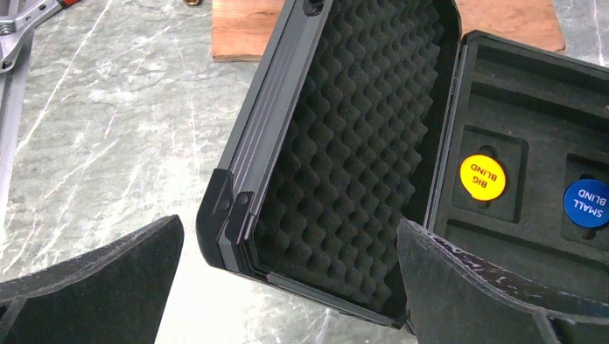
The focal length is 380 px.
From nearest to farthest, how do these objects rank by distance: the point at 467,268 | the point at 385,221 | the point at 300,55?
the point at 467,268, the point at 300,55, the point at 385,221

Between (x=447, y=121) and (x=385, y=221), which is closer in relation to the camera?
(x=385, y=221)

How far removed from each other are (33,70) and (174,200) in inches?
9.12

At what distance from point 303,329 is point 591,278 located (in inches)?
11.08

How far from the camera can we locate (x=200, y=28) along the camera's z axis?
462 mm

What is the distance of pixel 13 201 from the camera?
382 millimetres

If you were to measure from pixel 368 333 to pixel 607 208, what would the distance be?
0.268m

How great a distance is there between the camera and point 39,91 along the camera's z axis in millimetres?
423

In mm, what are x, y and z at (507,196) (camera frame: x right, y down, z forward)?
(202, 24, 372)

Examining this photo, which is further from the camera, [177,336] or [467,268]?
[177,336]

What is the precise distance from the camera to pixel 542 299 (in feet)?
0.234

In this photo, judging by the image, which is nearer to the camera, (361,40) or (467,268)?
(467,268)

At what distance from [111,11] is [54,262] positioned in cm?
30.1

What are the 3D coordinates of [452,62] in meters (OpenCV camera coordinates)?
(0.156, -0.115, 0.400)

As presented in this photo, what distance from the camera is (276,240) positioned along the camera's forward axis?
0.225m

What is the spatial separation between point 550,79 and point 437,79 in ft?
0.485

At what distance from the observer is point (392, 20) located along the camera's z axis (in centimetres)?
33.8

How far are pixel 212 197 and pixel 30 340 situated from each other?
0.129 m

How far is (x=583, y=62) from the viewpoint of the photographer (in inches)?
16.48

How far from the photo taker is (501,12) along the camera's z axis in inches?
19.14

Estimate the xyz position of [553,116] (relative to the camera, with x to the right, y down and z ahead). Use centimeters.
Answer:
(27.4, -6.1, 41.5)

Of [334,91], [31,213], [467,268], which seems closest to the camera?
[467,268]

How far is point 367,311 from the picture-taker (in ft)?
0.952
